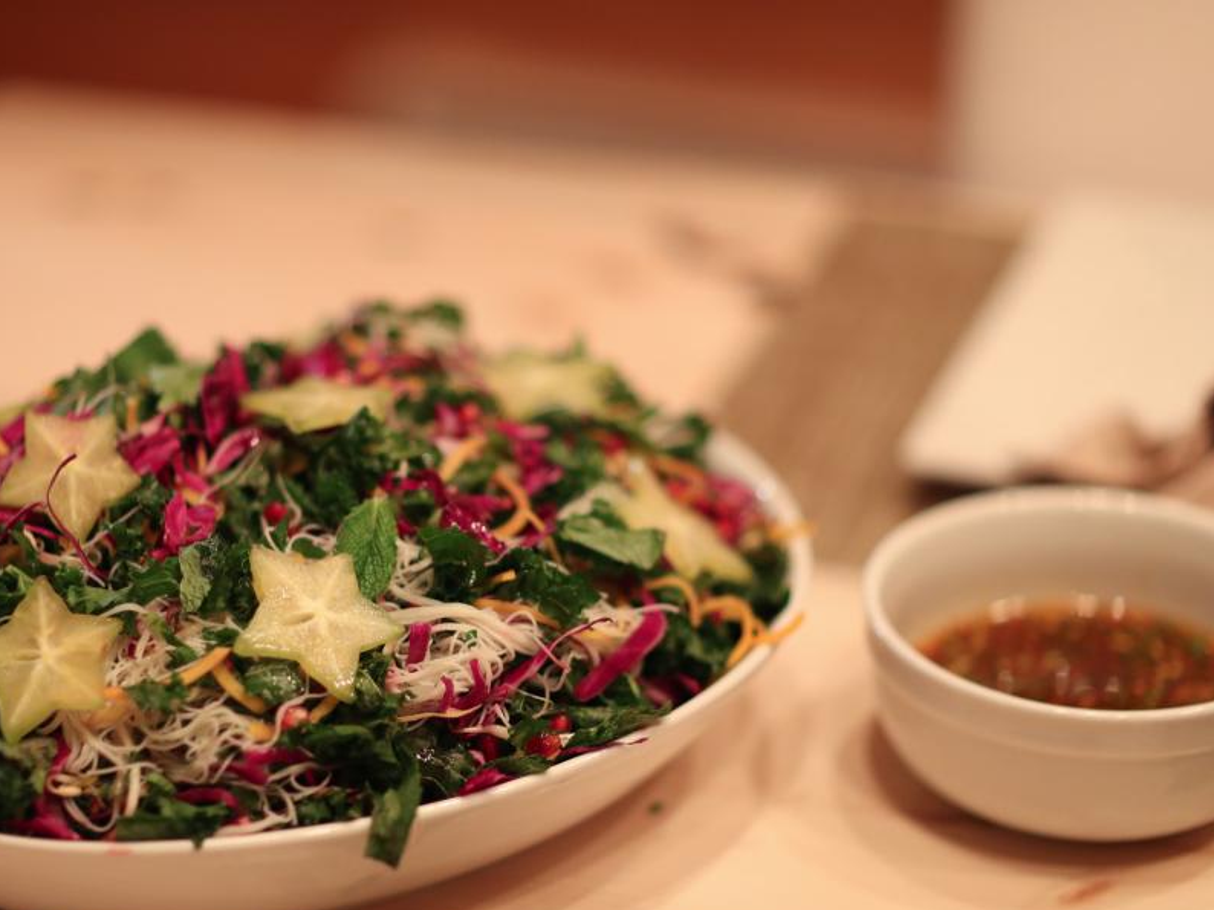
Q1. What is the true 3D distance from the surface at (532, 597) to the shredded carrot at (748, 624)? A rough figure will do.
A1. 102 millimetres

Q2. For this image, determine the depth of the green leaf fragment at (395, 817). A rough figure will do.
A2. 924 millimetres

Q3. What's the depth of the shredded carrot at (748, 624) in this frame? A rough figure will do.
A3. 1049 millimetres

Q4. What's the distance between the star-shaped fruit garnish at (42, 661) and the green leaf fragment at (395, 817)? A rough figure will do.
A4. 146 millimetres

